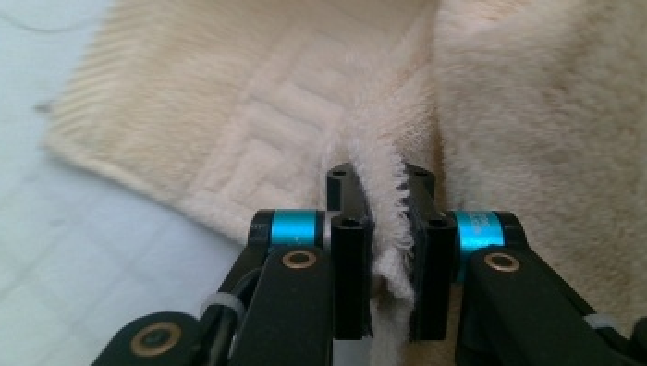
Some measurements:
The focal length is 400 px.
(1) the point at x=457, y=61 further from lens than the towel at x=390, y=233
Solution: Yes
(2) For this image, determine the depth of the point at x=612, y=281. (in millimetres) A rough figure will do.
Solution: 90 millimetres
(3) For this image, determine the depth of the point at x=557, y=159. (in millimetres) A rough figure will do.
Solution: 100 millimetres
